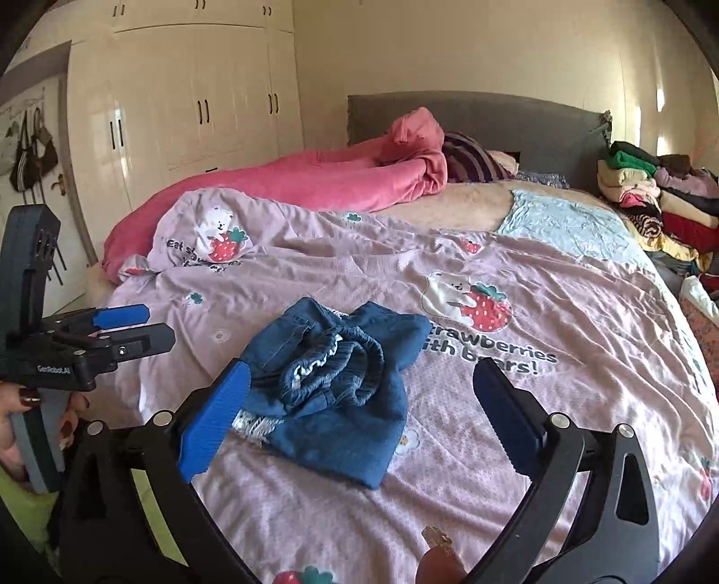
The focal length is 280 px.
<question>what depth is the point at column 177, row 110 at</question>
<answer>59.1 inches</answer>
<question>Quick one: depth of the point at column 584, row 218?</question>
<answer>31.8 inches</answer>
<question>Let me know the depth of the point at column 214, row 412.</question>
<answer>3.1 inches</answer>
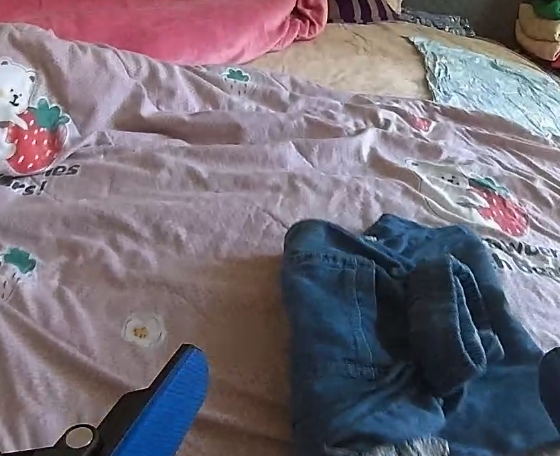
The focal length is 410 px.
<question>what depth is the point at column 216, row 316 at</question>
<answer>11.7 inches</answer>
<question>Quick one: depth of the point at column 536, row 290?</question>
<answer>13.0 inches</answer>
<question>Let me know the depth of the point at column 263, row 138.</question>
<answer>19.0 inches</answer>
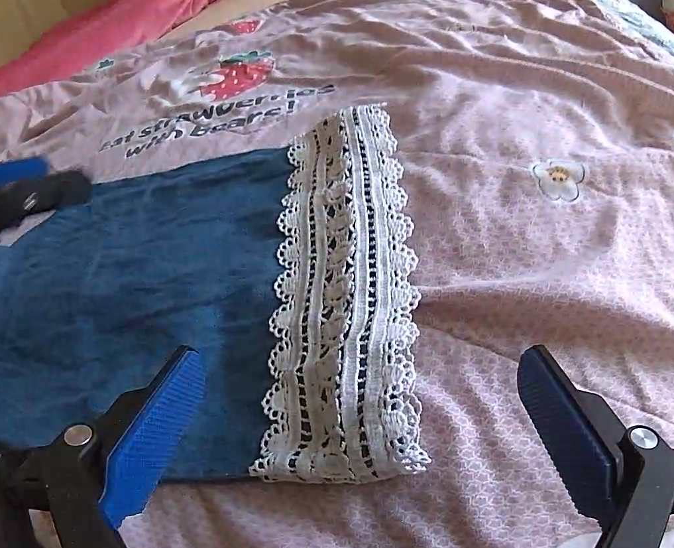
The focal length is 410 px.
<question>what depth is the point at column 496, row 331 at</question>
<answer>6.3 inches</answer>
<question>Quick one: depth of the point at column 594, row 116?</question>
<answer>8.7 inches</answer>
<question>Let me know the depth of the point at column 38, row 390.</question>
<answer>8.0 inches</answer>
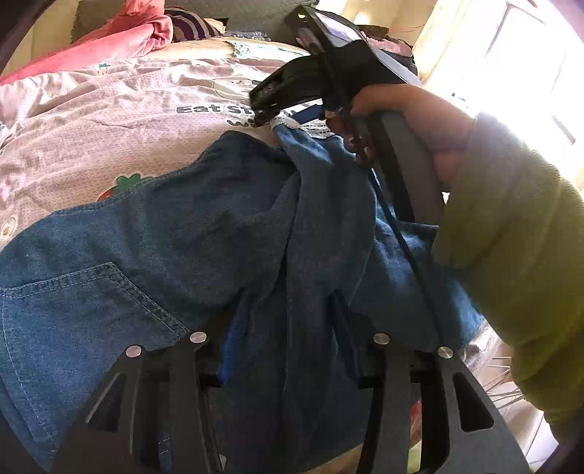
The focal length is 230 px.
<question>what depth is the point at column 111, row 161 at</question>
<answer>5.6 inches</answer>
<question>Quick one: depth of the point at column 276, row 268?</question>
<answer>4.4 inches</answer>
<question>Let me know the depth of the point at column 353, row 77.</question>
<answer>4.2 inches</answer>
